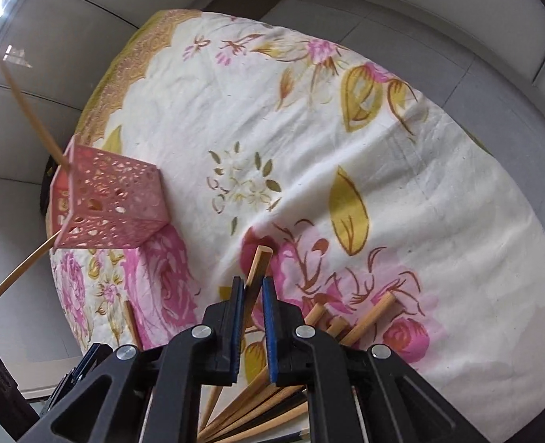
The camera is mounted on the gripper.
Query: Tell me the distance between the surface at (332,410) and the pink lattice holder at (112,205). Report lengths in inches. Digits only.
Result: 7.6
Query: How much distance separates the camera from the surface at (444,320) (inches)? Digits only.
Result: 4.2
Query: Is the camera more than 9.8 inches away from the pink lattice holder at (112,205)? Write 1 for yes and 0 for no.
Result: 0
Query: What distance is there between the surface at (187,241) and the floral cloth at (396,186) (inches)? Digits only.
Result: 6.6
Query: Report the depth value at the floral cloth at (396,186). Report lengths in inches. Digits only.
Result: 5.1
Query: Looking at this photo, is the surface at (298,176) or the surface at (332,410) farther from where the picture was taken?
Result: surface at (298,176)
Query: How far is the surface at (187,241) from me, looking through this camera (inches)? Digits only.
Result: 8.0
